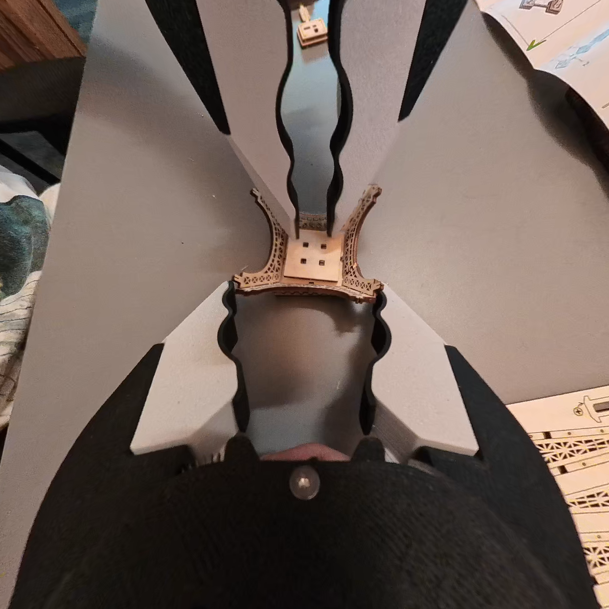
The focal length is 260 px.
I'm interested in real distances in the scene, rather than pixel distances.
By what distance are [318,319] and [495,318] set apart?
3.82 inches

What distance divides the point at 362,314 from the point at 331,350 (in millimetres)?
28

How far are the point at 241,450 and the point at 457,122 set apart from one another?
0.784 feet

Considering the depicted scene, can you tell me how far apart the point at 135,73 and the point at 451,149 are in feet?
0.967

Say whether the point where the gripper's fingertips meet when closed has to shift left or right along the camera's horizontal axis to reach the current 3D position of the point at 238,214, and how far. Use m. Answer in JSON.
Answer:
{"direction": "left", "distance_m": 0.047}

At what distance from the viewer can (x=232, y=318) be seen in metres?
0.104

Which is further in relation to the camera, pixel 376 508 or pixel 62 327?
pixel 62 327

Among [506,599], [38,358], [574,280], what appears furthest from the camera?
[38,358]

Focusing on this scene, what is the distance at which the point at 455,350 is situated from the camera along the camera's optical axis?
8.7 cm

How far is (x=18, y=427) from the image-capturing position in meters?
0.155

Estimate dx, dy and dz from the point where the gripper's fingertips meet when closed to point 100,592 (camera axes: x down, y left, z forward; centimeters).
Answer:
(5.7, 3.0, -11.5)

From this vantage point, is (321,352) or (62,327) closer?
(321,352)

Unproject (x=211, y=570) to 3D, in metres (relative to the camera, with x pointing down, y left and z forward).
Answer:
(0.041, 0.014, 0.040)

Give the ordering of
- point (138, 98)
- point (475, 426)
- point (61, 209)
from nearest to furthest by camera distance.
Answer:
point (475, 426)
point (61, 209)
point (138, 98)

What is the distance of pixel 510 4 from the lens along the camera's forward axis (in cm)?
19.6

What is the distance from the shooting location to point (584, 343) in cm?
13.1

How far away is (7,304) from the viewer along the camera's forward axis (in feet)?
0.622

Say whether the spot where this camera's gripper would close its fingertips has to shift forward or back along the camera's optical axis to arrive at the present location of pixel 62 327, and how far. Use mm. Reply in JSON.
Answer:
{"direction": "forward", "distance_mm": 19}

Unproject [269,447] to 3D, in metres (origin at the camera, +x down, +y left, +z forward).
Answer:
(0.076, 0.018, 0.135)

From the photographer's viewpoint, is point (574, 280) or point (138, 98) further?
point (138, 98)

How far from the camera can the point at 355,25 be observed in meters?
0.077

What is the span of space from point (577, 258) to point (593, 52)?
126mm

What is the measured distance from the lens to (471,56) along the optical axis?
0.199 meters

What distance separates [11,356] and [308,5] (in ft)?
1.283

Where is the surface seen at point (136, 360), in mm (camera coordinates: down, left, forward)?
(35, 104, 159)

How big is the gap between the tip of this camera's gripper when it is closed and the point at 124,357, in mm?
123

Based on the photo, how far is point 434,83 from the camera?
0.640 ft
